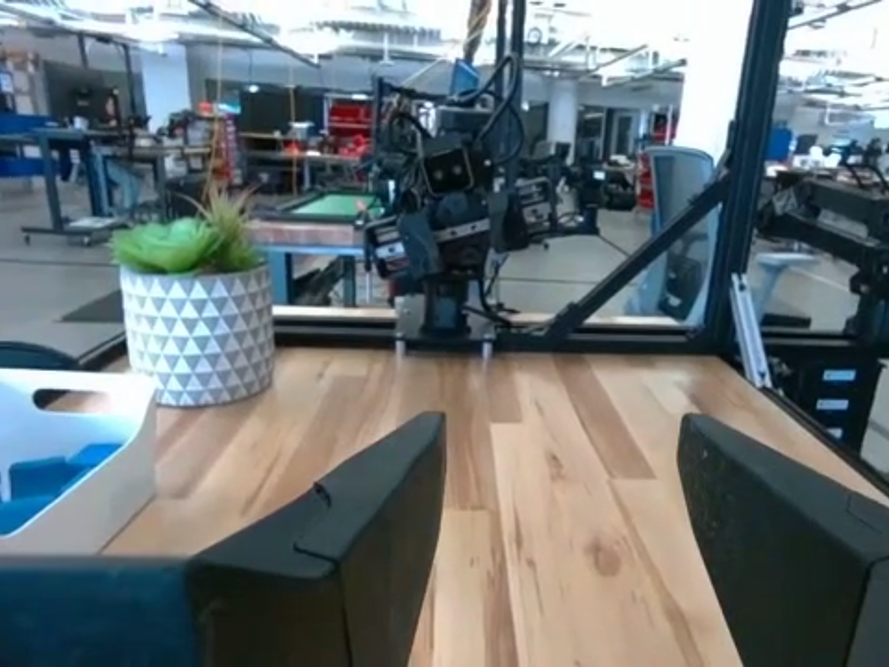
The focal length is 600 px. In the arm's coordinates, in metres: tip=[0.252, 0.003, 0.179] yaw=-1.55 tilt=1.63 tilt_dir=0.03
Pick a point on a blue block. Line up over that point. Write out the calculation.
Blue block: at (39, 475)
Going straight down, the gripper lands: below the picture
Offset right in the picture ≈ -0.325 m
Offset up in the picture ≈ 0.252 m
Picture right, in the arm's axes = (cos(yaw), sin(yaw)) = (cos(-1.55), sin(-1.55)) = (0.021, -1.000)
Picture up, in the arm's axes = (-sin(yaw), cos(yaw)) = (1.000, 0.021)
Move = offset right * picture right + offset up * picture up = -0.325 * (0.021, -1.000) + 0.252 * (1.000, 0.021) = (0.245, 0.330) m
Target = tip + move = (0.252, 0.003) + (0.245, 0.330) = (0.497, 0.333) m
Distance to move = sqrt(0.245^2 + 0.330^2) = 0.411 m
Already lined up (within 0.02 m)? 0.411 >= 0.02, so no
